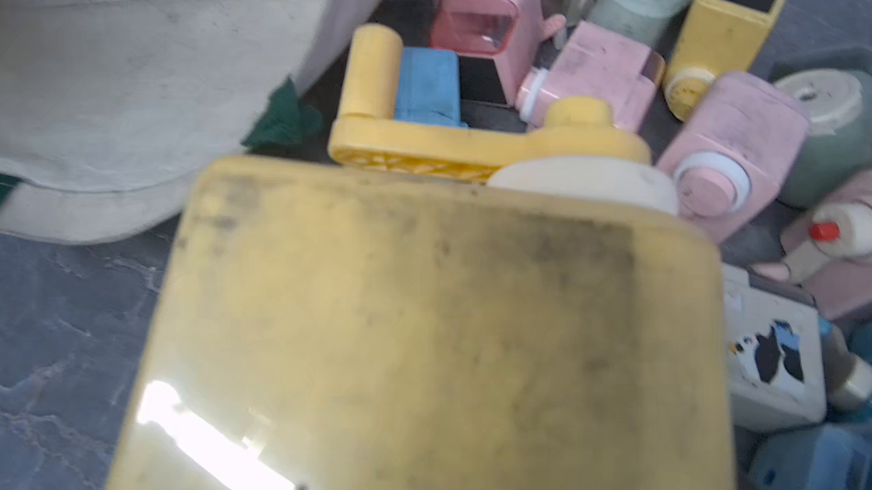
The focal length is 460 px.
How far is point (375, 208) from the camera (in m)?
0.06
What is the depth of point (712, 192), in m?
0.24
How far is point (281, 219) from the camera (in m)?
0.06
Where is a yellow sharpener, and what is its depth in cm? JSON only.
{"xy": [738, 4], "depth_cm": 28.1}
